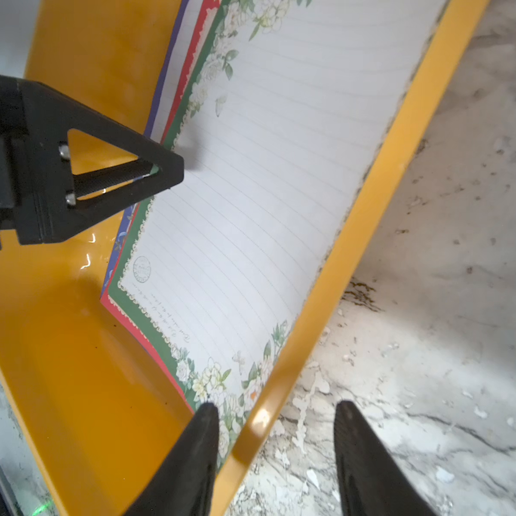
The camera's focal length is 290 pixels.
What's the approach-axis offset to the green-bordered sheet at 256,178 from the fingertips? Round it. about 10 centimetres
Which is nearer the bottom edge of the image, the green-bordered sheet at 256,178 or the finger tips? the finger tips
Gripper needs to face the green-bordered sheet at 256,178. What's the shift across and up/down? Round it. left by 1 centimetre / up by 5 centimetres
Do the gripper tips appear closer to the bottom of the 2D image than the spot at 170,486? no
